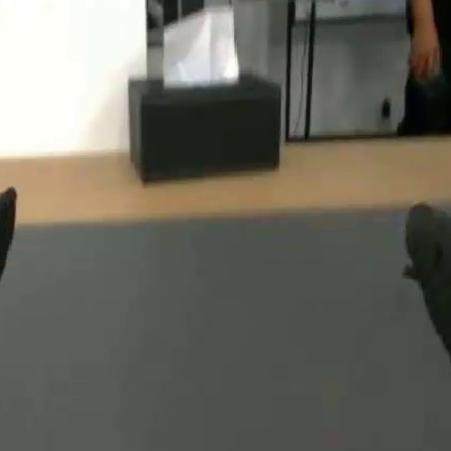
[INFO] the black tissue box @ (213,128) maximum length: 0.209 metres
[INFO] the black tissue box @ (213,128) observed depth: 0.705 metres
